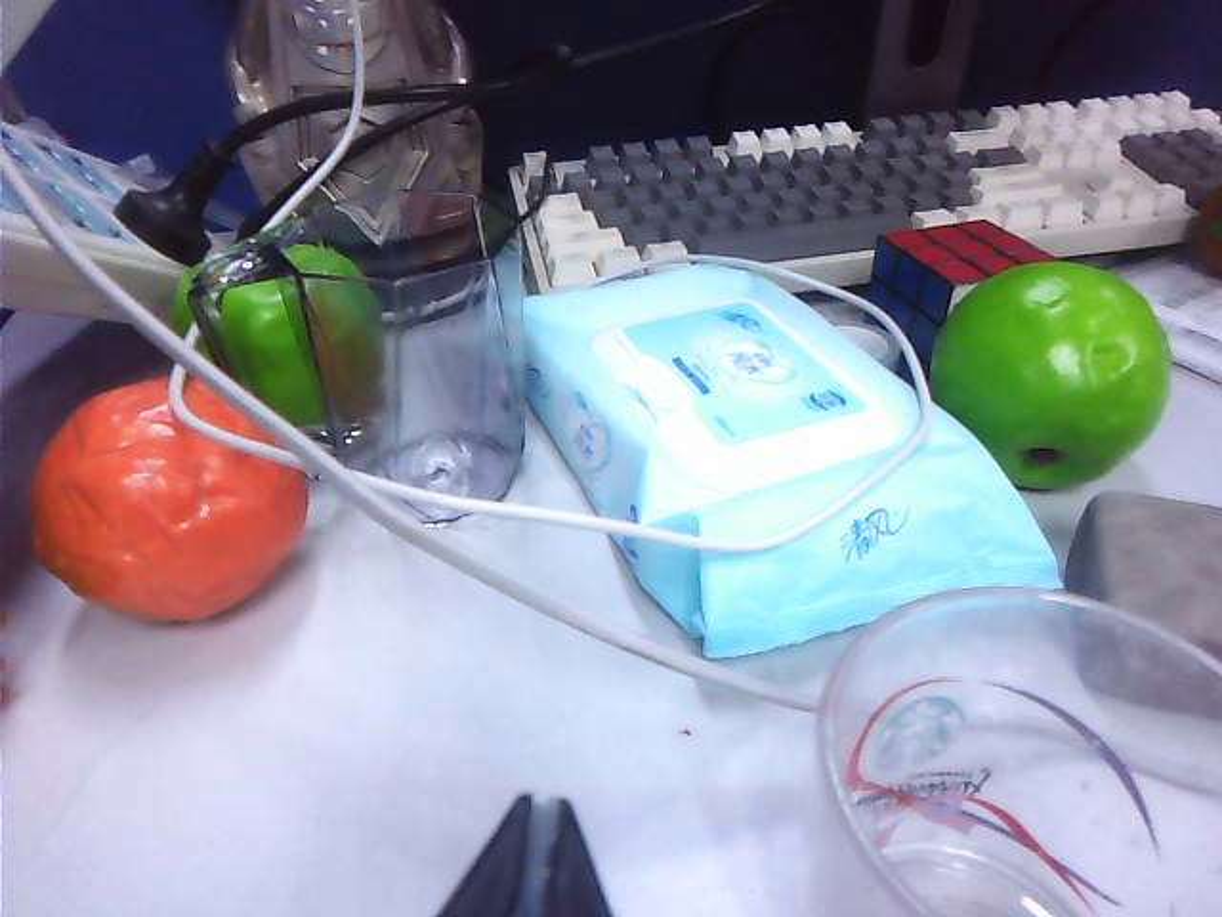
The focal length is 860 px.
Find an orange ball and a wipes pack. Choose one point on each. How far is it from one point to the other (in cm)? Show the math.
Orange ball: at (168, 501), depth ≈ 25.2 cm
Wipes pack: at (764, 449), depth ≈ 28.9 cm
Gap across the image ≈ 17.9 cm
Depth gap = 28.9 − 25.2 = 3.7 cm
Distance = √(gap across the image² + depth gap²) = √(17.9² + 3.7²) = 18.3 cm
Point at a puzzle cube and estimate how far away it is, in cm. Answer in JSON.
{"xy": [955, 268], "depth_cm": 36.4}
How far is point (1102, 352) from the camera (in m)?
0.289
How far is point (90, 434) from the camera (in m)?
0.254
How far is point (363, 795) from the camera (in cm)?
23.7
